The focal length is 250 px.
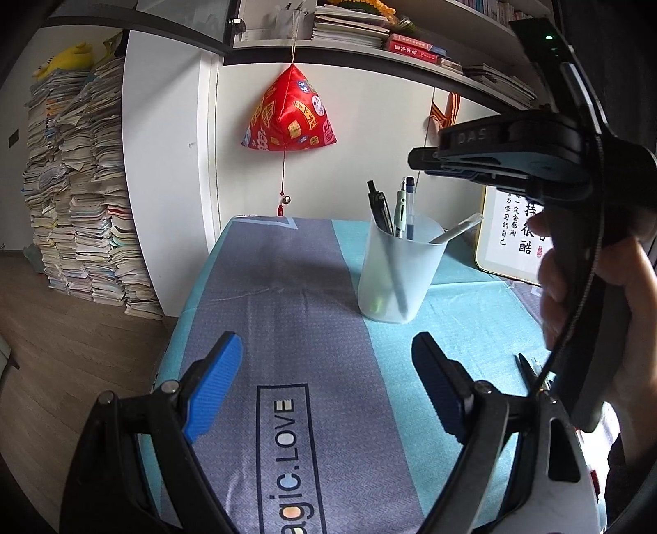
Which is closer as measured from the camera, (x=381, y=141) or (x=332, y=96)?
(x=332, y=96)

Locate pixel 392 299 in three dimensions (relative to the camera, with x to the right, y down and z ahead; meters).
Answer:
(0.059, 0.029, 0.231)

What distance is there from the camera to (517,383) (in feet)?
0.603

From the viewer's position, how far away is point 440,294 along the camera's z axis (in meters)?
0.293

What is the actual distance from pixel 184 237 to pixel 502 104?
3.246ft

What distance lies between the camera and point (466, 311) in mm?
272

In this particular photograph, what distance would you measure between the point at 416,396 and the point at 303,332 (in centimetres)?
11.6

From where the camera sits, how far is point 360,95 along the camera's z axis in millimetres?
482

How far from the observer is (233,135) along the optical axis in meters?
0.512

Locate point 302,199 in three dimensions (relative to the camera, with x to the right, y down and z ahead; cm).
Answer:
(-7.2, -17.6, 62.2)

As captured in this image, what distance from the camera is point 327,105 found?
493mm

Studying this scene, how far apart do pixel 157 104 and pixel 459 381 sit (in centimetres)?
67.6

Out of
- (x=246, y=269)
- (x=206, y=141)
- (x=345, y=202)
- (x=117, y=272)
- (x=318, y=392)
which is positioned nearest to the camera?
(x=318, y=392)

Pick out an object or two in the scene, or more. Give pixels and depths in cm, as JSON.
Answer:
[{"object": "table", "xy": [287, 287], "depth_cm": 27.3}, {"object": "translucent plastic cup", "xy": [396, 272], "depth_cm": 21.4}]

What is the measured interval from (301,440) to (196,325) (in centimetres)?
14.1

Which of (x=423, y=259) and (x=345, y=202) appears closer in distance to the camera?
(x=423, y=259)

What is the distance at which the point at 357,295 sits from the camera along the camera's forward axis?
0.912 feet

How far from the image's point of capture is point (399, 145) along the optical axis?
1.835 ft
